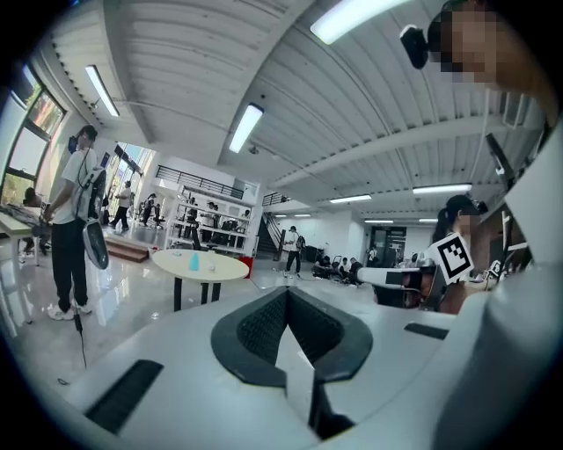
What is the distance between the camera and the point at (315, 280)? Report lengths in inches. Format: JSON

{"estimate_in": 157.1}

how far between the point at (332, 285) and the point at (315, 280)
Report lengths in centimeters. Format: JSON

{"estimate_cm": 54.4}

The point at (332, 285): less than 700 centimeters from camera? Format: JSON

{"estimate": true}

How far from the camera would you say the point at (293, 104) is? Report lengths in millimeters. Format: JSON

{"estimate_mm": 1427}

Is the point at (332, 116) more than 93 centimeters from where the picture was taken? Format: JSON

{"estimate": true}

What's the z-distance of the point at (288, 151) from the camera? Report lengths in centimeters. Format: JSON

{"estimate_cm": 256.3}

